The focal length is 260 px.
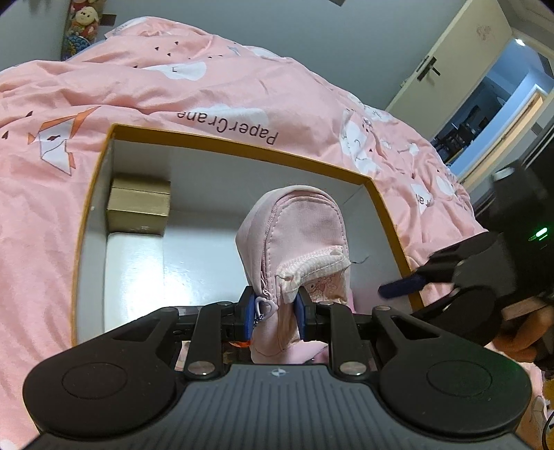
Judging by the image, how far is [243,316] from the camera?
10.3cm

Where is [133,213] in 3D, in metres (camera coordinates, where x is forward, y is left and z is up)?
(0.203, 0.128, 0.016)

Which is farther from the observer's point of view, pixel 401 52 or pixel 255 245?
pixel 401 52

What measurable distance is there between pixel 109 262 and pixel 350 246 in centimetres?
28.6

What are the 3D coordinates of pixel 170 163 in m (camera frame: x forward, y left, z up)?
(0.222, 0.100, 0.064)

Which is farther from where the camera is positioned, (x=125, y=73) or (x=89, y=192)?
(x=125, y=73)

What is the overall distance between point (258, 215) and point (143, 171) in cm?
15.0

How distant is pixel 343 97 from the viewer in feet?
2.818

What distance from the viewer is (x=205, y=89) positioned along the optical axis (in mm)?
398

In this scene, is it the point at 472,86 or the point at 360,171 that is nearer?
the point at 360,171

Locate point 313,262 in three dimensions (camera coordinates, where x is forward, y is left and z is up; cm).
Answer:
(14.6, -2.0, -1.8)

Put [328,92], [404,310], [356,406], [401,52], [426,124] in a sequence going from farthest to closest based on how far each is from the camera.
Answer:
[426,124], [401,52], [328,92], [404,310], [356,406]

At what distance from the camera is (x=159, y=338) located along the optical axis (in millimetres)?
71

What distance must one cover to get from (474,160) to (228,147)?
3.538 meters

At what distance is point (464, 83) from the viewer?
63.03 inches

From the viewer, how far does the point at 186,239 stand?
277 mm

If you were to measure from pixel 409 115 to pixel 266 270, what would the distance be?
2304mm

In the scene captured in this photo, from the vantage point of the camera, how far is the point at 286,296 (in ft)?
0.436

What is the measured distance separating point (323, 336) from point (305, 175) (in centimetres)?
21.3

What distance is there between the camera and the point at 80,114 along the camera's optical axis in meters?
0.237

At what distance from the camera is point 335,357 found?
0.215 feet

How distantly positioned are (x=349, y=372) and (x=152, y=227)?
0.217m

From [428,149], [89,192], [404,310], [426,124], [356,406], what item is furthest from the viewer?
[426,124]
